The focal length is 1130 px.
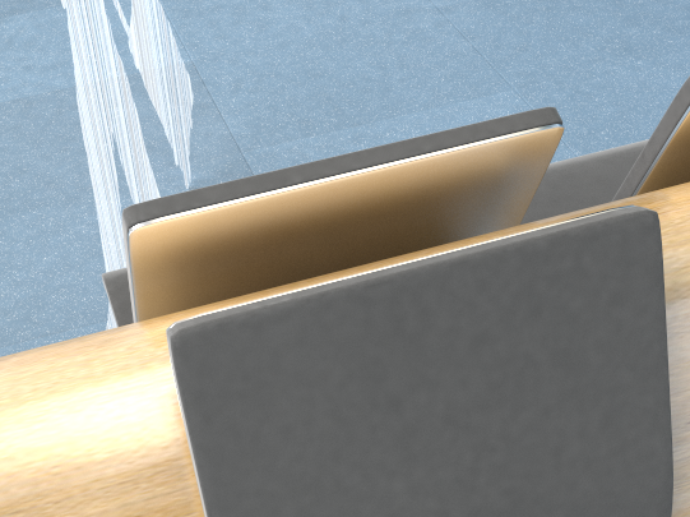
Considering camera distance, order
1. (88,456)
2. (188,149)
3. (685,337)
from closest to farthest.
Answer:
(88,456), (685,337), (188,149)

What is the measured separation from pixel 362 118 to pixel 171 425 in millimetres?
1914

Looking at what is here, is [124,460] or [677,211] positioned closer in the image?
[124,460]

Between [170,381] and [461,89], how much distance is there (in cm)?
204

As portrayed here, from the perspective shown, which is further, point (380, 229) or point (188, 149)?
point (188, 149)

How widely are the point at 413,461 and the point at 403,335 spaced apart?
0.44ft

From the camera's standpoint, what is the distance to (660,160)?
4.64ft

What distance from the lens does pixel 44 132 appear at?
2922mm

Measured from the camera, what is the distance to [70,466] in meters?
1.07

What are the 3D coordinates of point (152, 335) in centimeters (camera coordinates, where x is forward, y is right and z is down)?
(115, -20, 8)

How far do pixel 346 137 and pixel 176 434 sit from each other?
1.83 metres

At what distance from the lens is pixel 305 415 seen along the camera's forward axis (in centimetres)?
106

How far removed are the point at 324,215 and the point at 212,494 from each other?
349mm

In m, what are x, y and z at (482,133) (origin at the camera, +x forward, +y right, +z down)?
(1.24, 0.15, -0.13)

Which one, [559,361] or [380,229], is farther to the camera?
[380,229]

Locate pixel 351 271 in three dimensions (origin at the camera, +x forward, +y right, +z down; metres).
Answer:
(1.24, 0.01, 0.01)

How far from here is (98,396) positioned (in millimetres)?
1094

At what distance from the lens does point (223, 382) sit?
3.36 ft

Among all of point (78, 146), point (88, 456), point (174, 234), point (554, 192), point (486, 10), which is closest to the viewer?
point (88, 456)

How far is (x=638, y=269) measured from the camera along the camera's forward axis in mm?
1132

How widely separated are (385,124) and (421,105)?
13cm

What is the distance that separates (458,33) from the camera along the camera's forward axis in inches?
128

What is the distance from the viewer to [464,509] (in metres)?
1.14
